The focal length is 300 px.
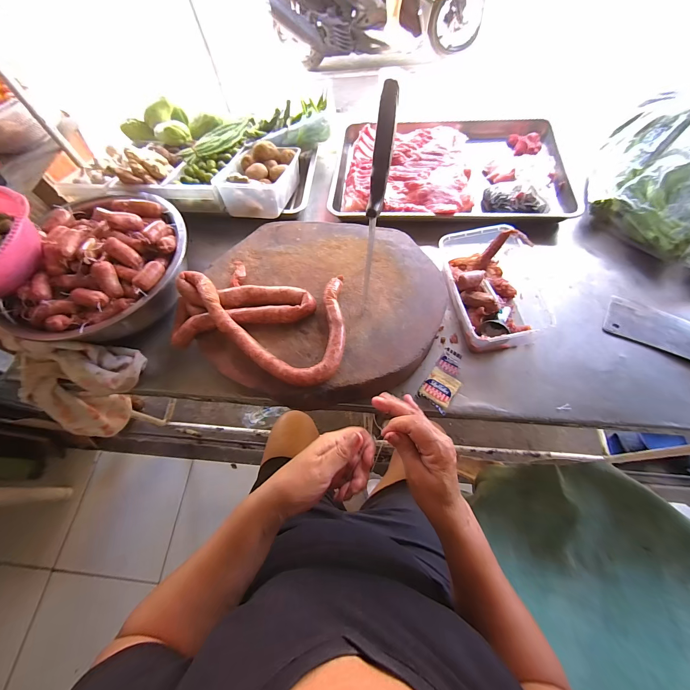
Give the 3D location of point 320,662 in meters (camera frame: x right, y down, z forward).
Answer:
(-0.017, 0.217, 0.206)

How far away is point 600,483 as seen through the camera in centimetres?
59.9

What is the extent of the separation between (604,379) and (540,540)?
0.328 metres

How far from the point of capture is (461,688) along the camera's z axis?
211mm

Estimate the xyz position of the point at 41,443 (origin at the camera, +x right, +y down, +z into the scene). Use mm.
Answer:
(-1152, 374, 1145)

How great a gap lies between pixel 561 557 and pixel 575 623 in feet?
0.306

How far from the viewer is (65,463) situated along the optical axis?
3.995 feet

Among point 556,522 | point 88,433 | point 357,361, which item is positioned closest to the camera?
point 357,361

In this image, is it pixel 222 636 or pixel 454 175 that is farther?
pixel 454 175

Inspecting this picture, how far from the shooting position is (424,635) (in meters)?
0.249

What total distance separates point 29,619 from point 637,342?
1918 millimetres

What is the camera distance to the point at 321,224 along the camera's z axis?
2.152 feet

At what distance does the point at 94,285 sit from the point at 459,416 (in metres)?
0.750

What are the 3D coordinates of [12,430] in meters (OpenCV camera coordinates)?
(-1.229, 0.316, 1.113)

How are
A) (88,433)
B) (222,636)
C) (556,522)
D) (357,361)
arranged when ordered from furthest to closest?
(88,433), (556,522), (357,361), (222,636)

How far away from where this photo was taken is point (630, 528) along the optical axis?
0.577 meters

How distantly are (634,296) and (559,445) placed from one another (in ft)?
2.563

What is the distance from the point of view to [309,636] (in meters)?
0.222

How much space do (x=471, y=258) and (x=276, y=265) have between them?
1.344 ft

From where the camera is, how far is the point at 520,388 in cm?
56.1

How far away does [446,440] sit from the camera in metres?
0.335

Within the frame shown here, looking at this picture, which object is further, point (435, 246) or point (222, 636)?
point (435, 246)
